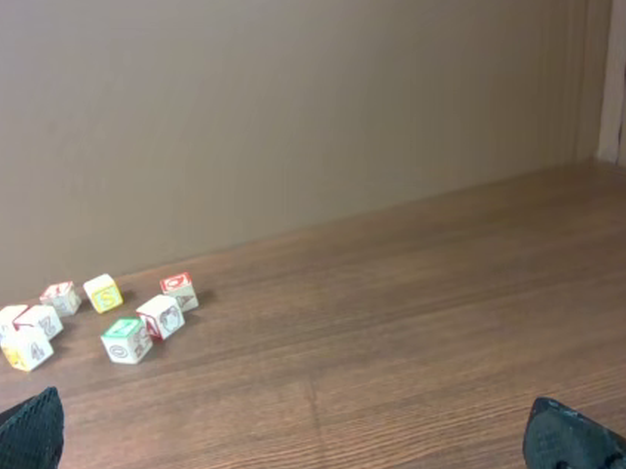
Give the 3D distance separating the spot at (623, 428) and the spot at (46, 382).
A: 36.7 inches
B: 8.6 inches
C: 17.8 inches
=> C
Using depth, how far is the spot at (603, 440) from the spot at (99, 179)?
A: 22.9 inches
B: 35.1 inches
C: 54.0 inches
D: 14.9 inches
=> A
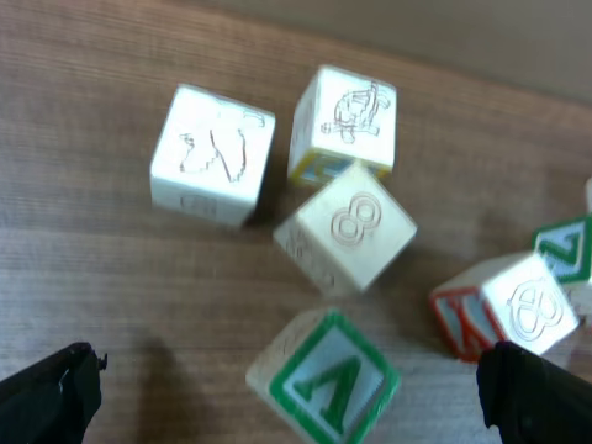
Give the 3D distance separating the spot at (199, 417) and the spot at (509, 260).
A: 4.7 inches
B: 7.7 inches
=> A
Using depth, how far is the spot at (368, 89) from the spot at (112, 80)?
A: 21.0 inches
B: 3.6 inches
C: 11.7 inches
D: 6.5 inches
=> B
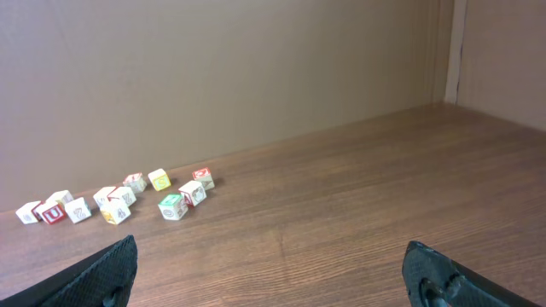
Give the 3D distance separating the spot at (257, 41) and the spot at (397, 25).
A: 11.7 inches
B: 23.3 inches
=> A
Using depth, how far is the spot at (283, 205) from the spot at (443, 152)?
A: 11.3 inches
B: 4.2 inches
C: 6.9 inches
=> A
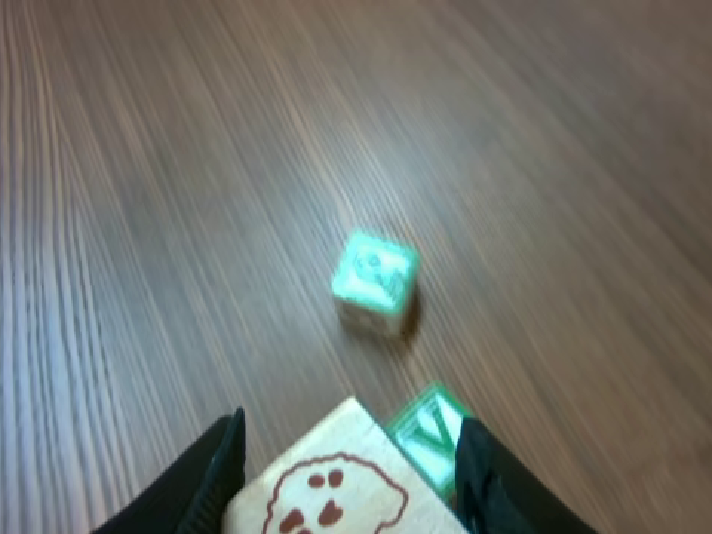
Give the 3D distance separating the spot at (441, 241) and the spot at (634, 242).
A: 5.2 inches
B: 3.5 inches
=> B
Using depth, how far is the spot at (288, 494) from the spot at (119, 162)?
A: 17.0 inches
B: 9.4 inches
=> B
